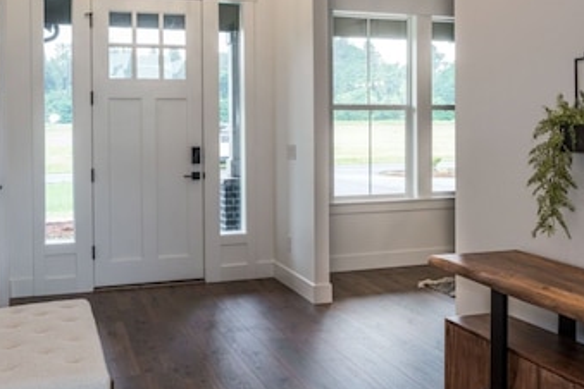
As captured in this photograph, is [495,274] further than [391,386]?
No

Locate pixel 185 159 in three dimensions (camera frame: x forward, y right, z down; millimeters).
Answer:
(6039, -852, -288)

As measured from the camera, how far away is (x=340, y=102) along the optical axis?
663cm

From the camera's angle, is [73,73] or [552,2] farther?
[73,73]

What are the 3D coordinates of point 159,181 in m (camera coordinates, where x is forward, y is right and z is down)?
(6.00, -1.05, -0.11)

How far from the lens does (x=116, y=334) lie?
4714 mm

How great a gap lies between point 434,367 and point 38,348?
2037 millimetres

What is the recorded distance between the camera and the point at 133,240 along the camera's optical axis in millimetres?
5998

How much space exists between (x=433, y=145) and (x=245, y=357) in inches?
132

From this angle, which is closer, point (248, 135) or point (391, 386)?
point (391, 386)

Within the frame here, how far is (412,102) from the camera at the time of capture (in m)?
6.76

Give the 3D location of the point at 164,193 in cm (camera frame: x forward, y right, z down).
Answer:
(602, -101, -1)

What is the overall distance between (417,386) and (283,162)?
2.71 metres

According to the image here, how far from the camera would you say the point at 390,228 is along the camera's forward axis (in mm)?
6712

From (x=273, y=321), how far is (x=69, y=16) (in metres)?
2.80

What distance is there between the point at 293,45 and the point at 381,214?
1841 mm

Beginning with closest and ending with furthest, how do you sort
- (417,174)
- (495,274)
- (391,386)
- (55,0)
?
(495,274), (391,386), (55,0), (417,174)

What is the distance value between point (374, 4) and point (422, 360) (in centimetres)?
361

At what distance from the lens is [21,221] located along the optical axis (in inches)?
224

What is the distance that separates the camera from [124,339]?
15.1 feet

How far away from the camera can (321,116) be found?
17.5 feet

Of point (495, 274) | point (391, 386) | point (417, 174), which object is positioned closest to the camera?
point (495, 274)

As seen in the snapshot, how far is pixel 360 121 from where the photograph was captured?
669 centimetres
